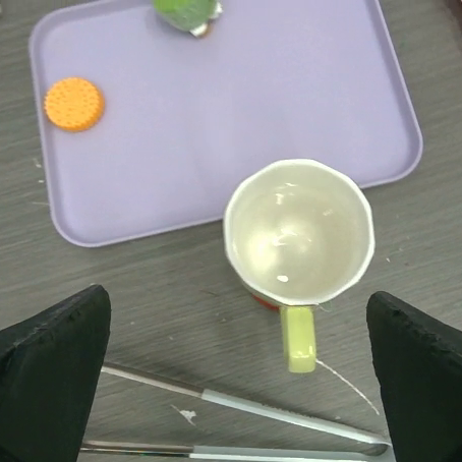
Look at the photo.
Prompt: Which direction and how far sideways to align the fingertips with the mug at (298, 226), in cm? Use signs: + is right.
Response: +4.5

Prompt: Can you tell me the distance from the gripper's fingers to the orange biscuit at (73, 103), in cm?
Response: 29.7

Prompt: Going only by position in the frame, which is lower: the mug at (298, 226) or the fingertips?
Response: the fingertips

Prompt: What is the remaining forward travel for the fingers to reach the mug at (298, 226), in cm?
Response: 14.7

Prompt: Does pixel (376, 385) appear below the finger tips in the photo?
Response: yes

